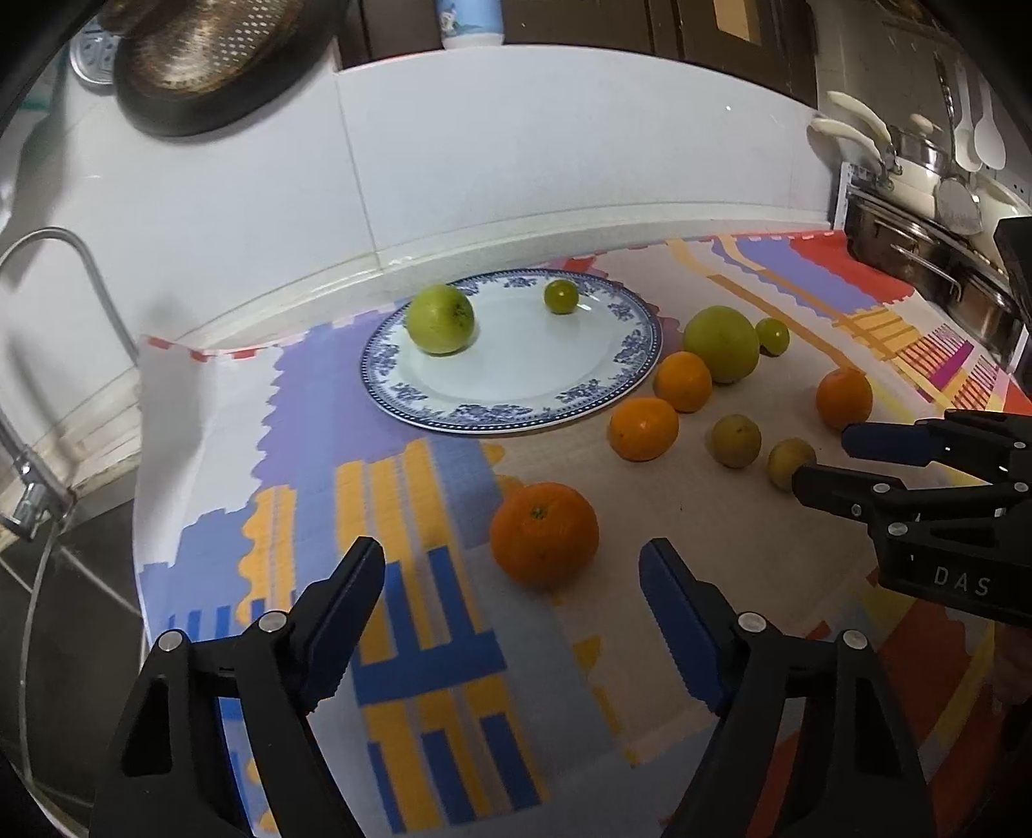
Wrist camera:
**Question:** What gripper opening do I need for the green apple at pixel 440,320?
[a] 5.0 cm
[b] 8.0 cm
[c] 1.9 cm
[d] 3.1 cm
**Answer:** a

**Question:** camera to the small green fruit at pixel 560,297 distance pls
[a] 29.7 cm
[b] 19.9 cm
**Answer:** a

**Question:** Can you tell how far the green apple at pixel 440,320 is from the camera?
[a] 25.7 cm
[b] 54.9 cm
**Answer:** a

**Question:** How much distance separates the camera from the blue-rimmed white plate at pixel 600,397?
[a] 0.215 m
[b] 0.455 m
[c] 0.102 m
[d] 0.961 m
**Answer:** a

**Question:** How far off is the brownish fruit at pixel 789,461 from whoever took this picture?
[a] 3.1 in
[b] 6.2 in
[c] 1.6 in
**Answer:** b

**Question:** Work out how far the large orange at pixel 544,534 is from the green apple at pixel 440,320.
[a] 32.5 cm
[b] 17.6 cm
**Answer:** b

